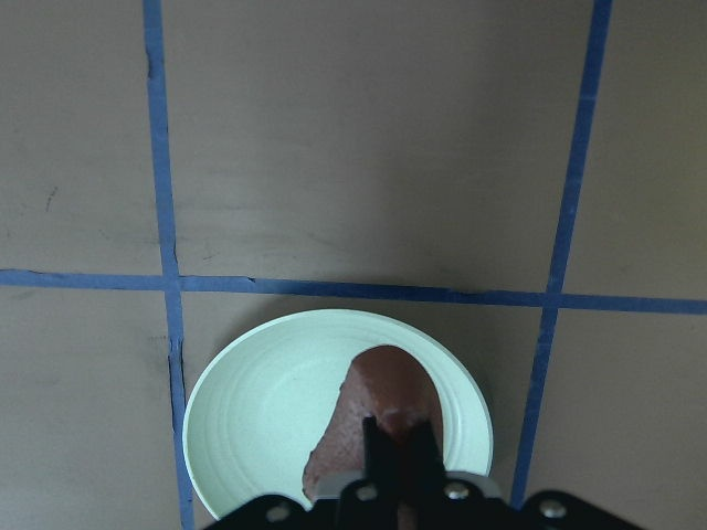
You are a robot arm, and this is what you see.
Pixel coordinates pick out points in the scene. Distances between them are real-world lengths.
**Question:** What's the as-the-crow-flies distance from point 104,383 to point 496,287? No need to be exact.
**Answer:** ~11 in.

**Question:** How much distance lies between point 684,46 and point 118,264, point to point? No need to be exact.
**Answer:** ~14 in.

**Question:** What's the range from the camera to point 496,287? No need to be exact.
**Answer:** ~13 in.

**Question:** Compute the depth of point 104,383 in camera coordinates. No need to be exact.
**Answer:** ~14 in.

